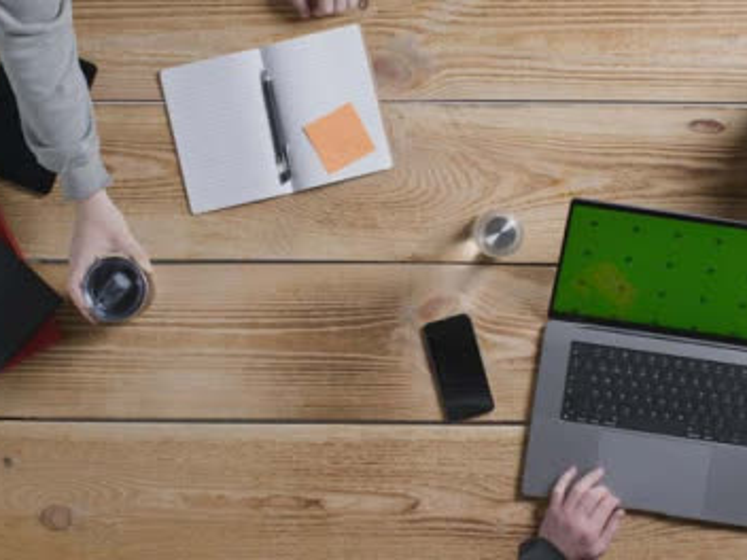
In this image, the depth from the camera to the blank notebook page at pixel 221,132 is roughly 196 centimetres.
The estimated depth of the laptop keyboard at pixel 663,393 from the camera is 194 centimetres.
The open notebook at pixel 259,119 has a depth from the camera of 197 centimetres.
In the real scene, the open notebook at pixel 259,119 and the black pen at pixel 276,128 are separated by 3 centimetres, point to point.
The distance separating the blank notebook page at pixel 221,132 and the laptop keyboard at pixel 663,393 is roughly 72 centimetres.
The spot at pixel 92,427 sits 196 centimetres from the camera.
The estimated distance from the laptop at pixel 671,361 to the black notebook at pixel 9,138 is 98 centimetres.
